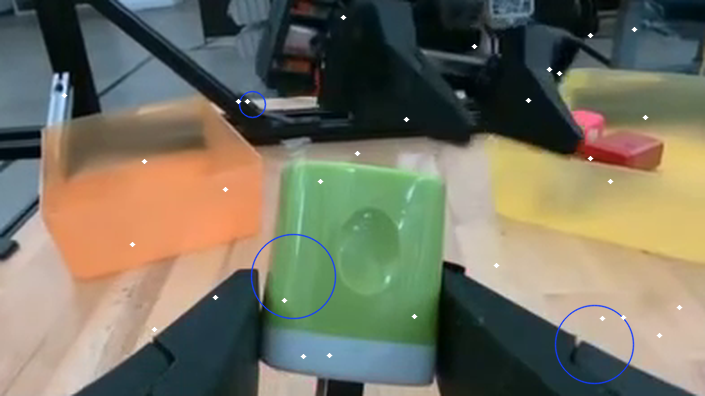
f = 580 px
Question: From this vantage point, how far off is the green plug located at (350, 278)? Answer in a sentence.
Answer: The green plug located at (350, 278) is at a depth of 9.4 cm.

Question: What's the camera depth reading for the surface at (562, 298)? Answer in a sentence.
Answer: Seen from the camera, the surface at (562, 298) lies at a depth of 41.3 cm.

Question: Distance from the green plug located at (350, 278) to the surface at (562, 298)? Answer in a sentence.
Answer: A string stretched from the surface at (562, 298) to the green plug located at (350, 278) would measure 35.3 cm.

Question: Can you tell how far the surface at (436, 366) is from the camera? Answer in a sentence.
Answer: Relative to the camera, the surface at (436, 366) sits at a depth of 9.8 cm.

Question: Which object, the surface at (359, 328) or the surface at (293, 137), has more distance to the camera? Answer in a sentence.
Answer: Of the surface at (359, 328) and the surface at (293, 137), the one farther from the camera is the surface at (293, 137).

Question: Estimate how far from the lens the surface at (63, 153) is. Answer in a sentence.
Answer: Along the camera's viewing axis, the surface at (63, 153) is 61.0 cm out.

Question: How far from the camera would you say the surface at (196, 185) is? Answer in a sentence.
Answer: The camera sees the surface at (196, 185) at a depth of 46.0 cm.

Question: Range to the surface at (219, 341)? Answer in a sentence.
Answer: The estimated depth of the surface at (219, 341) from the camera is 7.3 cm.

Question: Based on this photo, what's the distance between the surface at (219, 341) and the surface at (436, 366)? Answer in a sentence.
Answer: The vector from the surface at (219, 341) to the surface at (436, 366) has a length of 4.1 cm.

